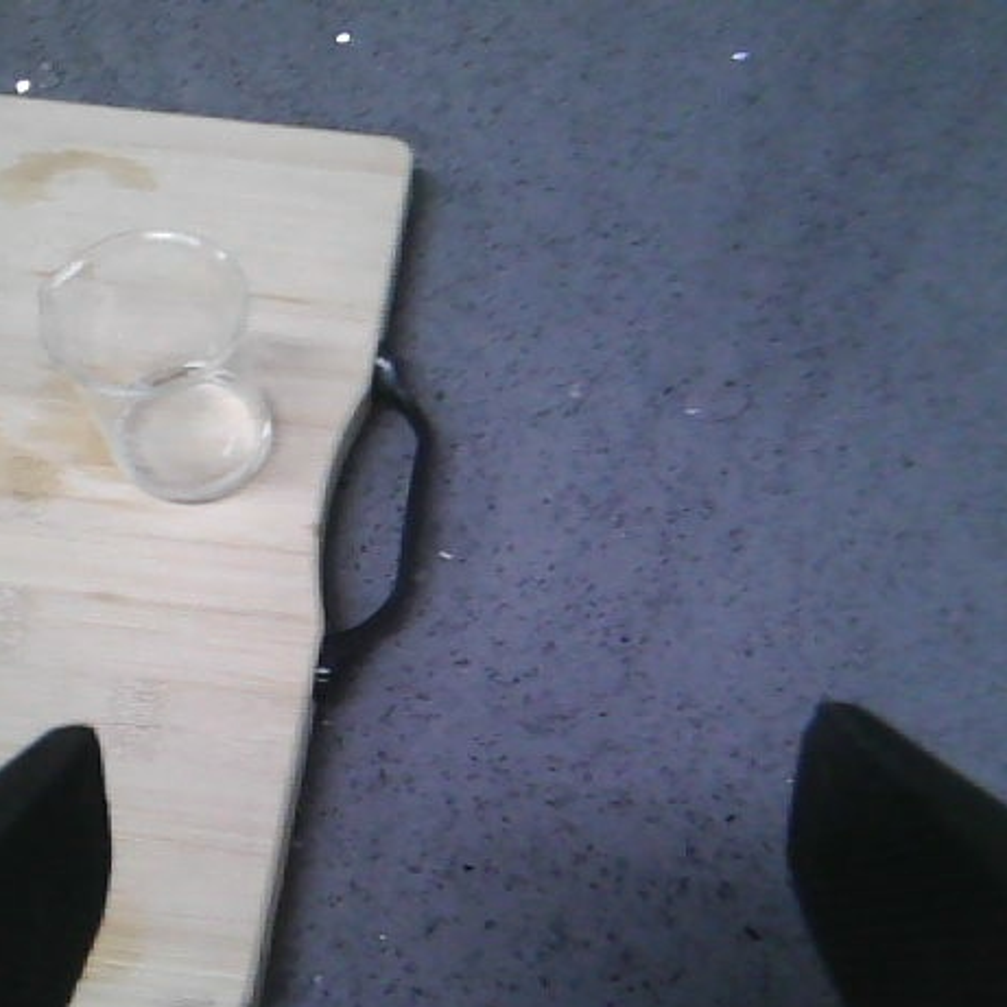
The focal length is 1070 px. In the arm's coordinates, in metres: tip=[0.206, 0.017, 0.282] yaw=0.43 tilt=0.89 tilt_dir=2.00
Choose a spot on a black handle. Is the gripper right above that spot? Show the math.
Black handle: pixel (346, 643)
Going straight down, the gripper lands at: (468, 983)
Error right in the picture ~ -0.031 m
Error up in the picture ~ 0.083 m
Picture right, in the arm's axes = (cos(yaw), sin(yaw)) = (cos(0.43), sin(0.43)) = (0.909, 0.417)
Picture up, in the arm's axes = (-sin(yaw), cos(yaw)) = (-0.417, 0.909)
Move = error right * picture right + error up * picture up = -0.031 * (0.909, 0.417) + 0.083 * (-0.417, 0.909) = (-0.063, 0.063) m
Goal = tip + move = (0.206, 0.017) + (-0.063, 0.063) = (0.143, 0.080) m
Distance to move = sqrt((-0.063)**2 + 0.063**2) = 0.089 m
Lined up (within 0.02 m)? 0.089 >= 0.02, so no
